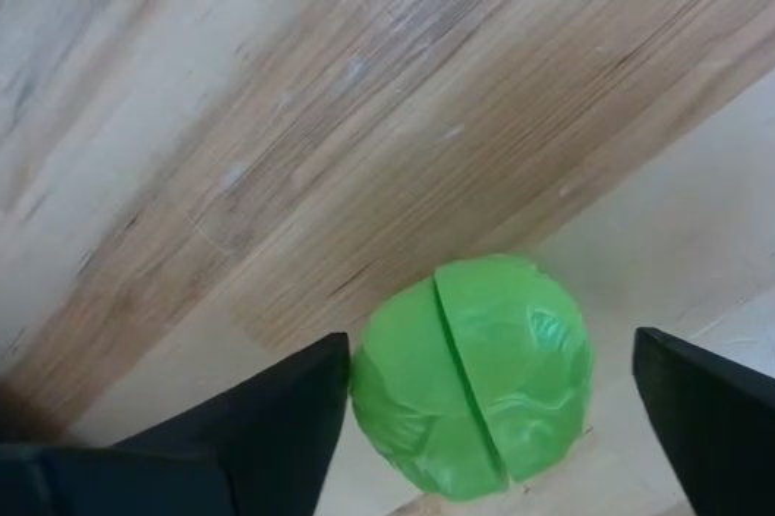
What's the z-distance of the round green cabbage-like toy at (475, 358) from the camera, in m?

approx. 0.088 meters

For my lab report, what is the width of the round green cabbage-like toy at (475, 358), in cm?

approx. 4.9 centimeters

